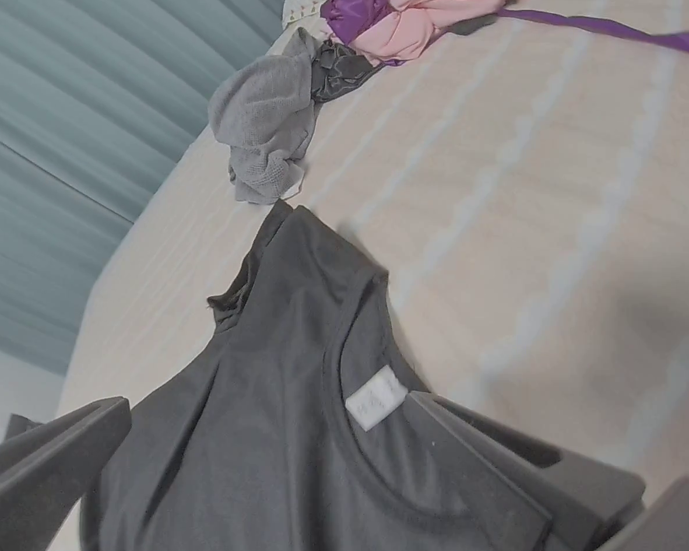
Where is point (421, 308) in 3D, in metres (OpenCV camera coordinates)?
(0.049, 0.021, 0.195)

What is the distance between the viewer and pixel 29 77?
69.3 centimetres

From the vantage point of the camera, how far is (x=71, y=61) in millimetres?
774

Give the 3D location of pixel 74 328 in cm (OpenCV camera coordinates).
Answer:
(-182.7, 41.8, 153.6)

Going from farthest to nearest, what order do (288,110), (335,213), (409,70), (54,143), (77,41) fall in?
(54,143) → (77,41) → (288,110) → (409,70) → (335,213)

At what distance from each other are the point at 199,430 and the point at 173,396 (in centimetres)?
7.1

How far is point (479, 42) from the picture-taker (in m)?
0.262

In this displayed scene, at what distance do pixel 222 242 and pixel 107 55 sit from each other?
52.25 inches

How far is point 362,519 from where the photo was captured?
147 mm

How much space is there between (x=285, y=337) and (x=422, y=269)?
113 mm

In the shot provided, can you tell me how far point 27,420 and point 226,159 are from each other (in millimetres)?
2431

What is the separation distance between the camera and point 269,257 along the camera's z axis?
0.743 feet

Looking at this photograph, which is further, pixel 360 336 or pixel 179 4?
pixel 179 4

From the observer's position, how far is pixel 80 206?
1.162 meters

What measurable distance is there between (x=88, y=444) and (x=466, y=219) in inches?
8.76

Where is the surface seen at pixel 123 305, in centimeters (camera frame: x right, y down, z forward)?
(-53.8, 8.6, 61.6)

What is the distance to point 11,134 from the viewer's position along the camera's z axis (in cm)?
77.1

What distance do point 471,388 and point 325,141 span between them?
316 mm

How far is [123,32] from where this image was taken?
2.728 feet

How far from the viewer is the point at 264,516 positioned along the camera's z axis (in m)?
0.175

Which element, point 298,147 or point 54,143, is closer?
point 298,147

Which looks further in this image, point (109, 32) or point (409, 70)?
point (109, 32)

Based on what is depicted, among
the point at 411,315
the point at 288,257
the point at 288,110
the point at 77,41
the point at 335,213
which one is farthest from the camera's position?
the point at 77,41
